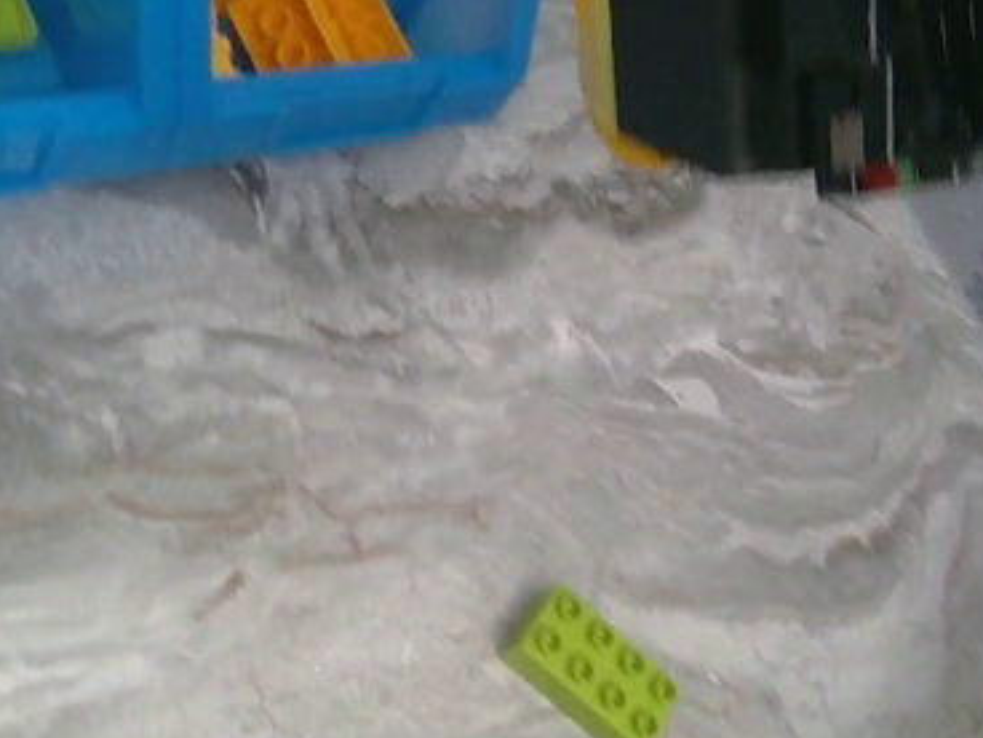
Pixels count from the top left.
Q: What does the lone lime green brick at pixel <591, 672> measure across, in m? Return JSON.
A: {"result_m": 0.036}
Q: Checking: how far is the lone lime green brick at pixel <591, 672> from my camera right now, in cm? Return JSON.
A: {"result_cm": 38.1}
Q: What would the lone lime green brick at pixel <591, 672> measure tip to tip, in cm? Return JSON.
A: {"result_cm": 6.7}
